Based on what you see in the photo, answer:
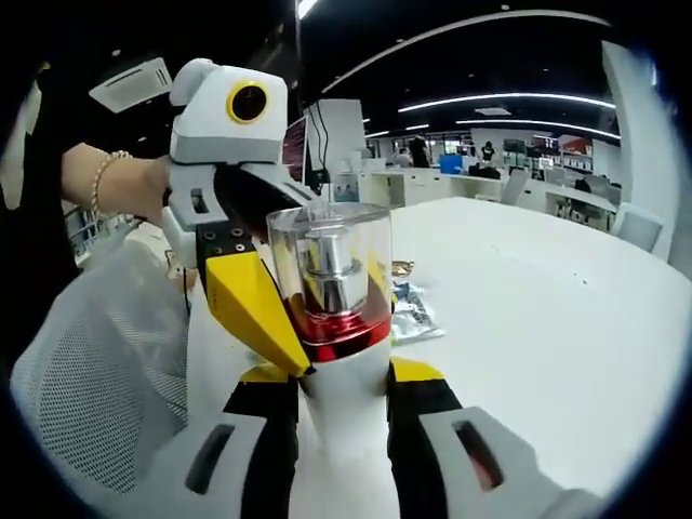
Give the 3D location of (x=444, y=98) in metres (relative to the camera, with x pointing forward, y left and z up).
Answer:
(3.882, -2.325, 3.703)

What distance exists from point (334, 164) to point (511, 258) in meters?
4.432

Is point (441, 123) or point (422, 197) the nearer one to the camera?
point (422, 197)

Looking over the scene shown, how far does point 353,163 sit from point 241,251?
4265 millimetres

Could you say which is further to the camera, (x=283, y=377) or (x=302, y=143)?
(x=302, y=143)

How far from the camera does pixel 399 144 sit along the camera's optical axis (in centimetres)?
533.3

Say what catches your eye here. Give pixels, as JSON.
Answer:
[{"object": "mesh chair", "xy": [87, 368]}]

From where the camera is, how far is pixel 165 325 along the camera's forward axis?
10.63 inches

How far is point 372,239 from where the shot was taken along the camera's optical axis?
0.235ft

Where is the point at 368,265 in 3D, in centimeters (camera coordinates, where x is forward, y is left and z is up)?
(7.4, -0.8, -0.2)

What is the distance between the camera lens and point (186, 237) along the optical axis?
82 mm

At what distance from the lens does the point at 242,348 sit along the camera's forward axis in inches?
10.19

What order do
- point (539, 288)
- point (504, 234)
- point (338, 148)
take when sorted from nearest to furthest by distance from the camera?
point (539, 288), point (504, 234), point (338, 148)

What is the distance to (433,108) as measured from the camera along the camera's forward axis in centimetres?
465.3

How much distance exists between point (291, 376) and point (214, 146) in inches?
5.17

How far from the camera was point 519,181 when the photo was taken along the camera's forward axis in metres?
1.478

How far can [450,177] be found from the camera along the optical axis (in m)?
2.335

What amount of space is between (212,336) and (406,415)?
31.3 centimetres
